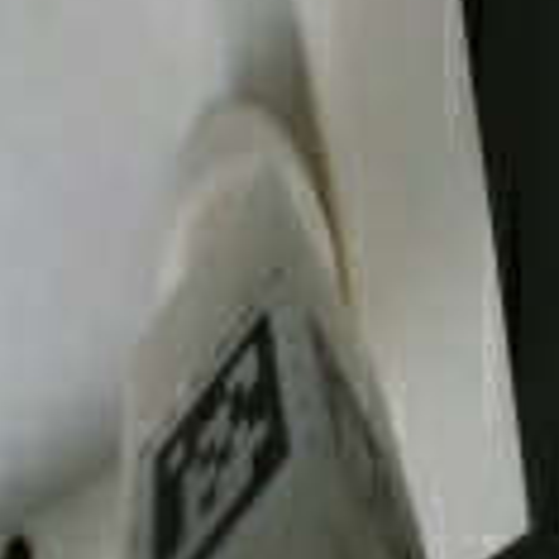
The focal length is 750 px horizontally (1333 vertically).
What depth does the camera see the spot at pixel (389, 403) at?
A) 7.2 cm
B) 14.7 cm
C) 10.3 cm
B)
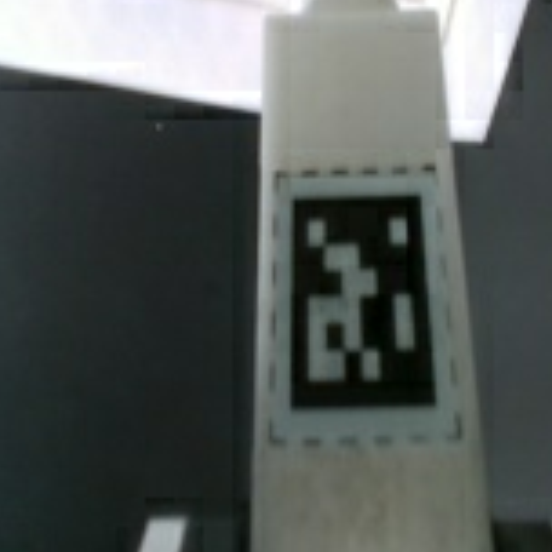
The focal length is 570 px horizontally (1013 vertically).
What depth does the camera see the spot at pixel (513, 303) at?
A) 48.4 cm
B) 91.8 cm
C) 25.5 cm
C)
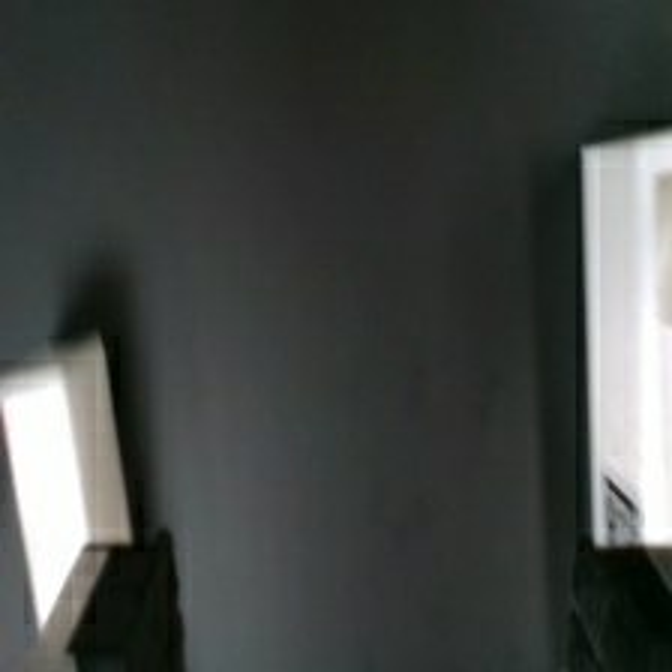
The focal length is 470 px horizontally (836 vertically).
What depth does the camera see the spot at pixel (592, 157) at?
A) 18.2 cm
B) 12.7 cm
A)
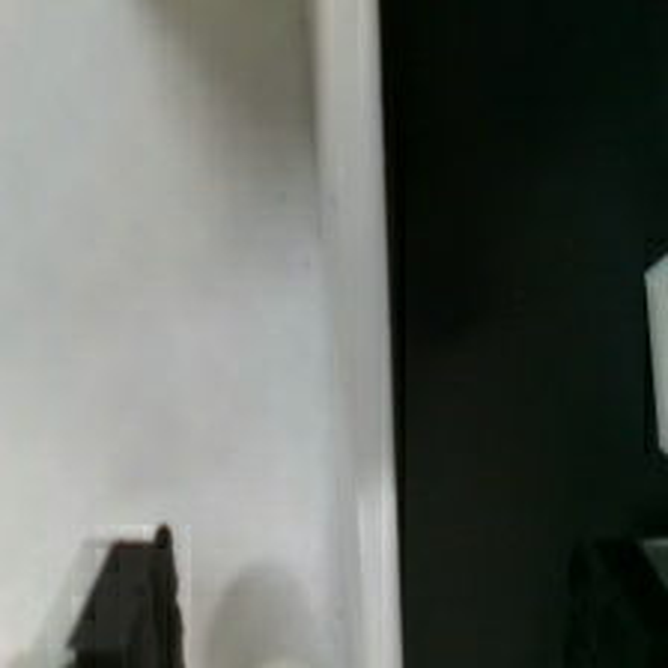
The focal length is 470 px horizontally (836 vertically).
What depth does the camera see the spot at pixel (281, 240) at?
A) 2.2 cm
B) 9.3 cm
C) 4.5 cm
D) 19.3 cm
B)
